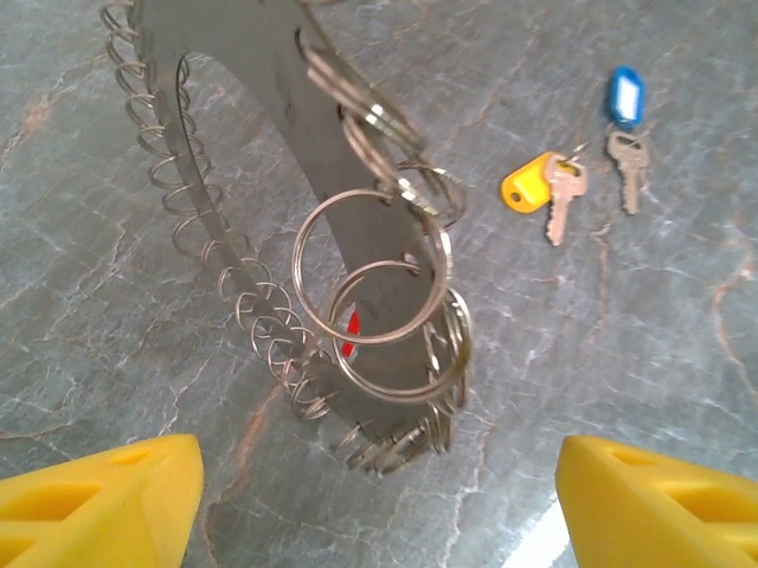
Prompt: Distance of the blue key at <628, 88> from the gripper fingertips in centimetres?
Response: 28.3 centimetres

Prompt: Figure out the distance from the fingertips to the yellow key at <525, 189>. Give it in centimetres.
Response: 18.1 centimetres

